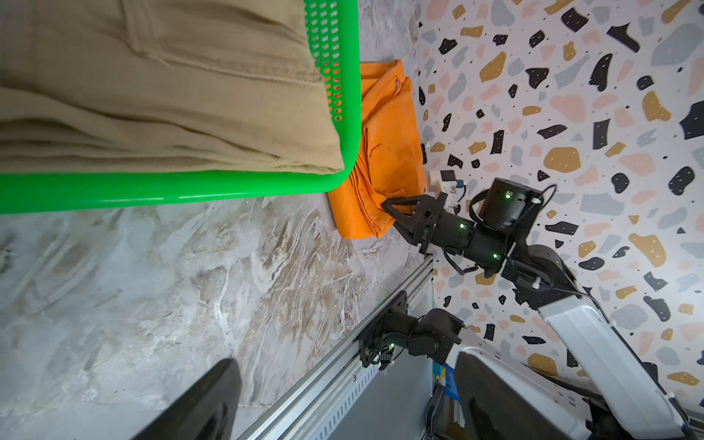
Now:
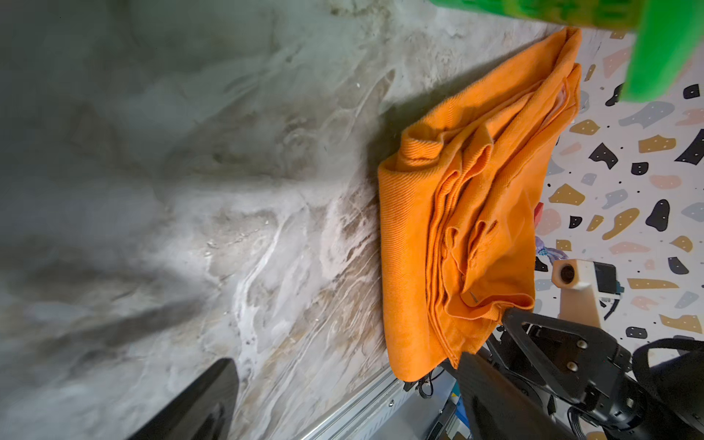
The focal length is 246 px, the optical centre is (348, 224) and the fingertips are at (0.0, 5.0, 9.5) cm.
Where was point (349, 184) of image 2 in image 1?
[258, 242]
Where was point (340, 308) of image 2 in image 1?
[278, 308]
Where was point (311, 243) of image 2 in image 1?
[246, 275]
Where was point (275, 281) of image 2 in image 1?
[233, 298]
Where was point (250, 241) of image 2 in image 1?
[215, 281]
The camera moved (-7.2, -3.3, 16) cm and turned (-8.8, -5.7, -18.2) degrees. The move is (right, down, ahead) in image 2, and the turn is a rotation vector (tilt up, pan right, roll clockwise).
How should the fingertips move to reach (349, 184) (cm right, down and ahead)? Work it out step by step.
Match in image 1: (258, 242)
Lens distortion: small
Without the rotation = (258, 242) rotated by (8.8, 5.7, 18.2) degrees = (289, 180)
Parallax in x = 289 - 349 = -60 px
Pixels from centre = 289 - 348 = -59 px
Depth = (focal length · move right - pixels from centre · move ahead) / parallax = (246 · (-7.2) - (-59) · 16) / (-60) = (-1771.2 - (-944)) / (-60) = -827.2 / (-60) = 13.8 cm
Right of the camera ≈ 0.1 cm
Down from the camera ≈ -2.1 cm
Offset = (right, down, depth) - fingertips = (0.1, -2.1, 13.8) - (0.0, 5.0, 9.5) = (0.1, -7.1, 4.3) cm
If I closed now, would that point be between the fingertips? no
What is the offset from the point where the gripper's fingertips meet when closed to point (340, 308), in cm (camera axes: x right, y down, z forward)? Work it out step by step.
Match in image 1: (278, 308)
Lens distortion: small
Without the rotation = (278, 308) rotated by (8.8, 5.7, 18.2) degrees = (290, 246)
Parallax in y = 246 - 308 = -62 px
Pixels from centre = 246 - 224 = 22 px
Depth = (focal length · move down - pixels from centre · move ahead) / parallax = (246 · (-3.3) - 22 · 16) / (-62) = (-811.8 - 352) / (-62) = -1163.8 / (-62) = 18.8 cm
Right of the camera ≈ -0.6 cm
Down from the camera ≈ 5.9 cm
Offset = (right, down, depth) - fingertips = (-0.6, 5.9, 18.8) - (0.0, 5.0, 9.5) = (-0.6, 0.9, 9.3) cm
If I closed now, would that point be between the fingertips? no
